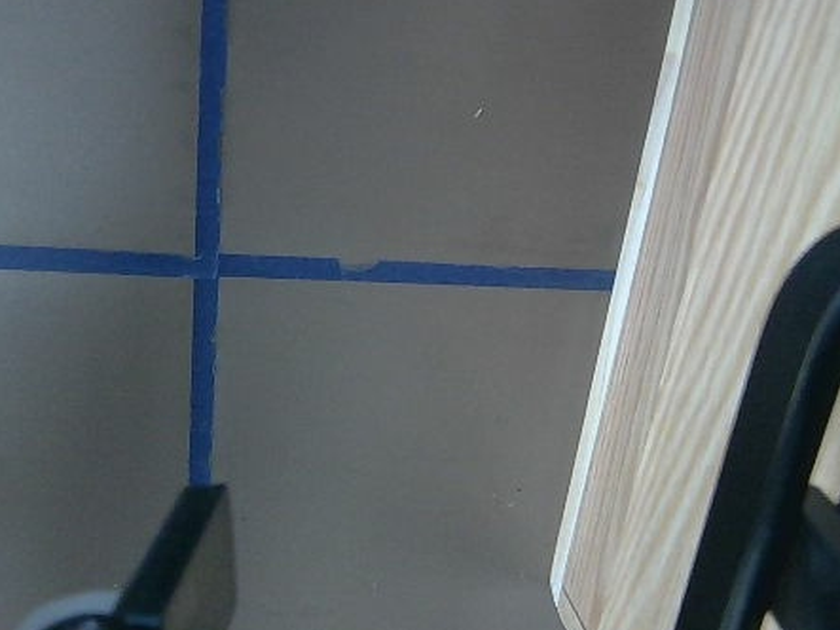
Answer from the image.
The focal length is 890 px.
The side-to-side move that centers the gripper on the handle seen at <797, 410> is 4 centimeters to the right.
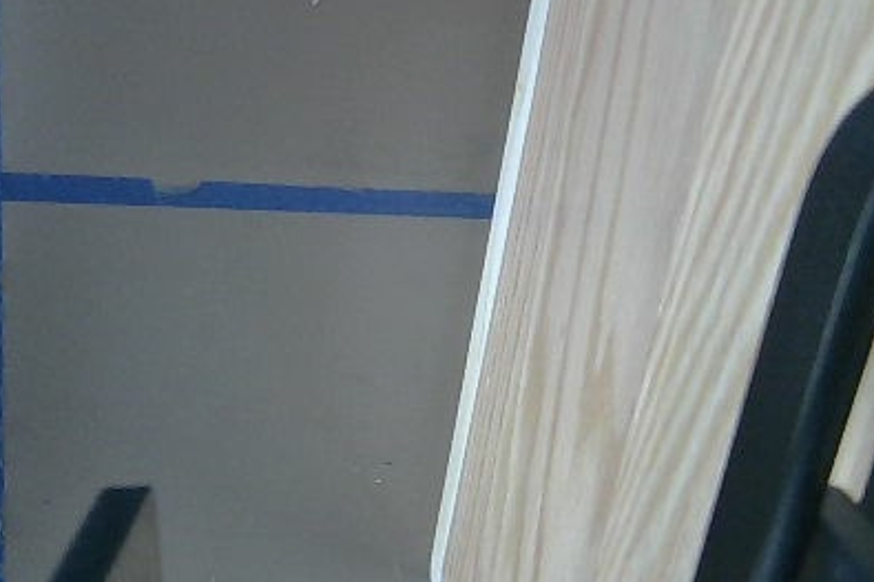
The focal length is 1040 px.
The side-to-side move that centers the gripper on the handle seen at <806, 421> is 4 centimeters to the right.
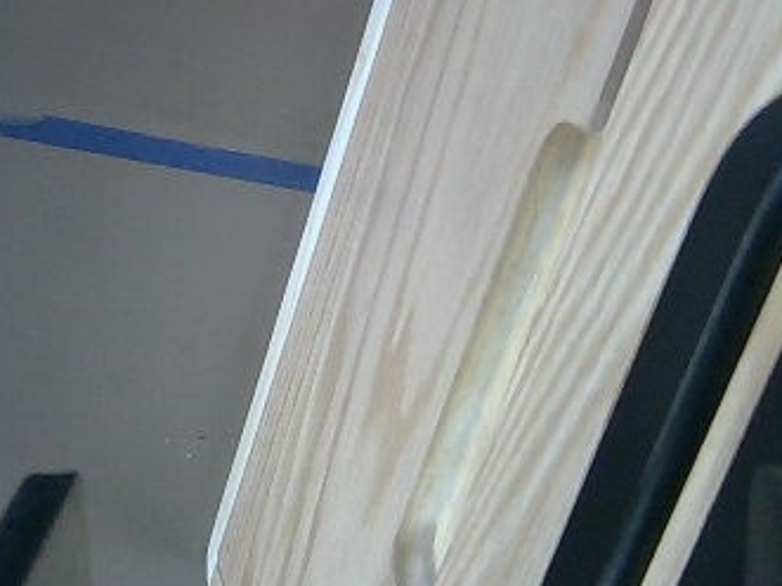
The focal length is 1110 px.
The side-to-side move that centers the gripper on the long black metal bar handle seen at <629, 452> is 3 centimeters to the right.
